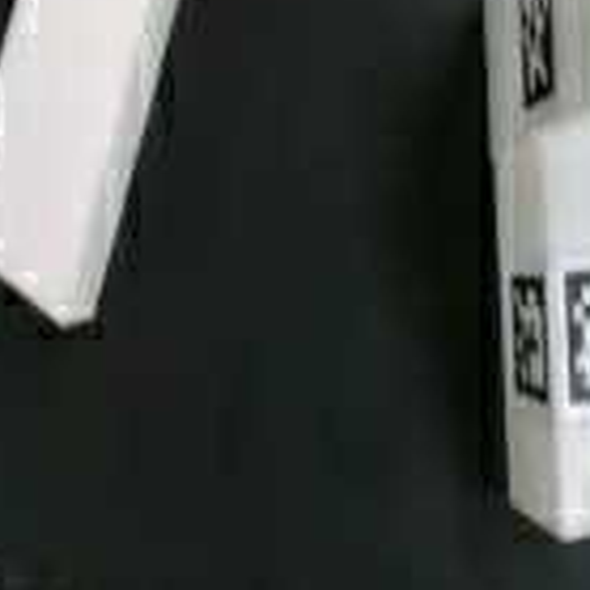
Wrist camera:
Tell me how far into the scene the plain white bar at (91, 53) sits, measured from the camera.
Approximately 17.1 cm.
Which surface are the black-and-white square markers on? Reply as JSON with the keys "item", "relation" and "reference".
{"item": "black-and-white square markers", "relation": "on", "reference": "white piece at the right edge"}
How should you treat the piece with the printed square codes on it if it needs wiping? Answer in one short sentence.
Wipe it gently so the black-and-white markers aren't scratched or peeled off.
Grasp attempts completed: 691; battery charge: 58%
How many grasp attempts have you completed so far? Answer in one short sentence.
I have completed 691 grasp attempts.
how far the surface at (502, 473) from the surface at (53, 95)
Roughly 14.5 cm.
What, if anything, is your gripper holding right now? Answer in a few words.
Nothing that can be seen.
